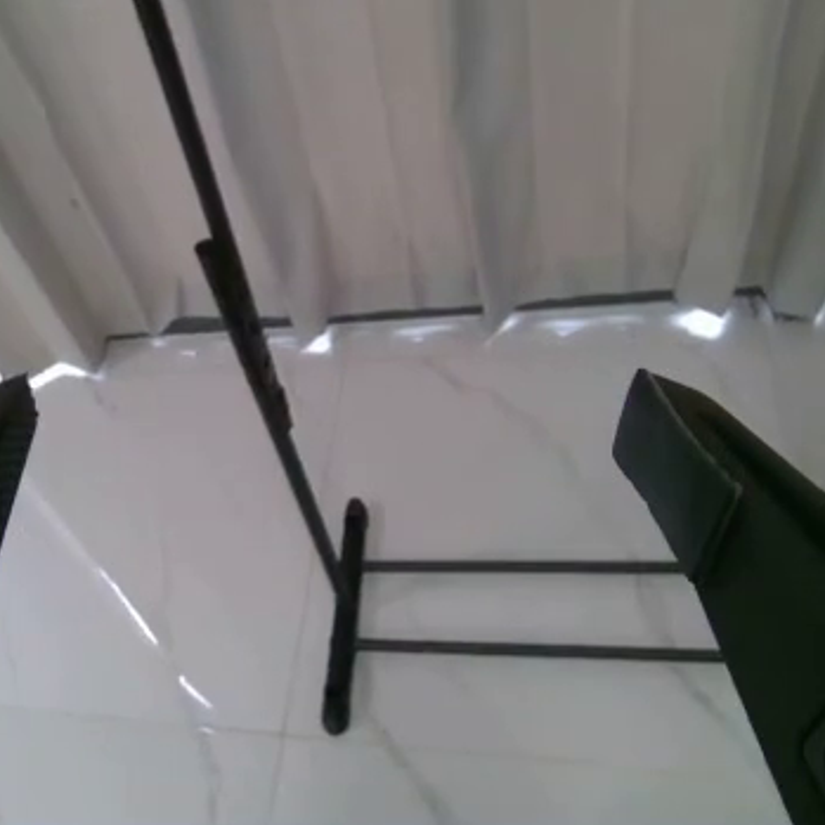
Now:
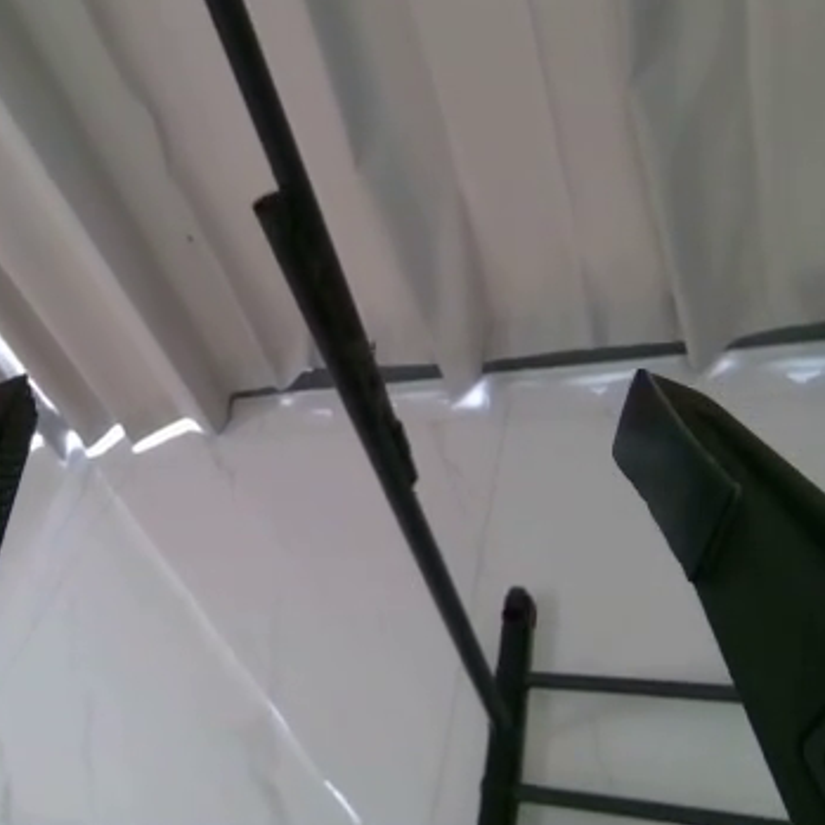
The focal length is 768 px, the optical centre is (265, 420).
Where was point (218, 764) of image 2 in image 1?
[125, 651]
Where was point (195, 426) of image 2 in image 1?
[72, 370]
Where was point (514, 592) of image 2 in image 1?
[352, 502]
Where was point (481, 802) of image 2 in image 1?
[330, 654]
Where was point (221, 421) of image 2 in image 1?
[97, 361]
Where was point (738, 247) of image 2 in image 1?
[522, 235]
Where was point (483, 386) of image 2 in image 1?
[328, 335]
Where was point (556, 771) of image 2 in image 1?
[384, 628]
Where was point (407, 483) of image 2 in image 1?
[285, 430]
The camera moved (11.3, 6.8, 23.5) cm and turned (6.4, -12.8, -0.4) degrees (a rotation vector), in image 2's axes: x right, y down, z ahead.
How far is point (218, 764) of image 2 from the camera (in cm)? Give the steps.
In image 1: (125, 651)
Lens distortion: small
Without the rotation = (125, 651) rotated by (-6.4, 12.8, 0.4) degrees = (294, 743)
Parallax in x = 294 - 218 = 76 px
Pixels from centre = 294 - 265 = 29 px
Depth = (focal length * move right - pixels from centre * move ahead) / parallax = (768 * 11.3 - 29 * 23.5) / 76 = (8678.4 - 681.5) / 76 = 7996.9 / 76 = 105.2 cm
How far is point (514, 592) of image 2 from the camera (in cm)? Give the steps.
In image 1: (352, 502)
Lens distortion: small
Without the rotation = (352, 502) rotated by (-6.4, 12.8, 0.4) degrees = (536, 599)
Parallax in x = 536 - 514 = 22 px
Pixels from centre = 536 - 265 = 271 px
Depth = (focal length * move right - pixels from centre * move ahead) / parallax = (768 * 11.3 - 271 * 23.5) / 22 = (8678.4 - 6368.5) / 22 = 2309.9 / 22 = 105.0 cm
